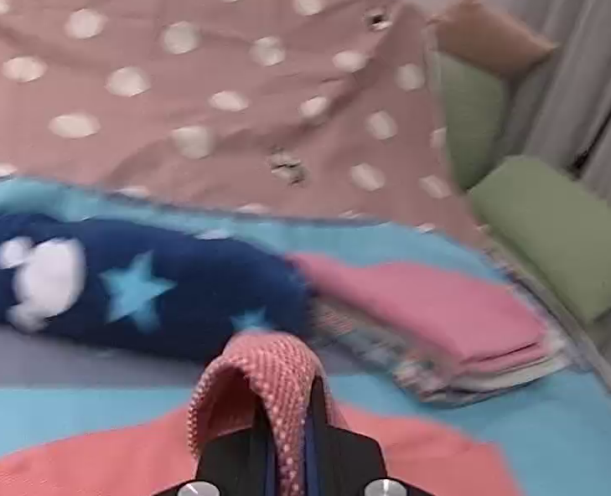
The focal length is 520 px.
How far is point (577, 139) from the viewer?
4.569 feet

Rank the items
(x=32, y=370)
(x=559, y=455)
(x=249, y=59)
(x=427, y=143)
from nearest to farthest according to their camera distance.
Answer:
(x=32, y=370)
(x=559, y=455)
(x=249, y=59)
(x=427, y=143)

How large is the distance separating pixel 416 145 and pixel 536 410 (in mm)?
848

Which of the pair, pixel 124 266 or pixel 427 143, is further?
pixel 427 143

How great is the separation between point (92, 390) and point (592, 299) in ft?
3.524

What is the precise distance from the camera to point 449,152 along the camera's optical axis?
4.548ft

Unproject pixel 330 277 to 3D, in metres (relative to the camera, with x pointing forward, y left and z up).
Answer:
(0.526, -0.026, -0.030)

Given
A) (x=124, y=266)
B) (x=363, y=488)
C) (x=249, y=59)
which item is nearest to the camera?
(x=363, y=488)

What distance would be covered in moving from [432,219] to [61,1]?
35.27 inches

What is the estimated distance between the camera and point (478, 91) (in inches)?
55.82

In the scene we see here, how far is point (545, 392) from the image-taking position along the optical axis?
54.6 cm

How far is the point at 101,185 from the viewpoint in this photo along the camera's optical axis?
26.69 inches

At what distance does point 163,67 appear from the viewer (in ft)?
3.078

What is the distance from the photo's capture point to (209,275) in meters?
0.392

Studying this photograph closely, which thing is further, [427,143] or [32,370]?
[427,143]

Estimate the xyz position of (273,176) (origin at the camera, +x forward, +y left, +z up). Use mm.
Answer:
(913, 56, 128)

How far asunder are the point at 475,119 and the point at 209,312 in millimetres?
1261

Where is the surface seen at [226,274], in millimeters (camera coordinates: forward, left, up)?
(394, 61, -20)

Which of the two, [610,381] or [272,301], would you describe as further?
[610,381]

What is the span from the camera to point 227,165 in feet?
2.830

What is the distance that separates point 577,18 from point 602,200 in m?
0.642

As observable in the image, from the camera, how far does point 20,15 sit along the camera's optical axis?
80.8 cm

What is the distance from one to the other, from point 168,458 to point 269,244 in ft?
1.578
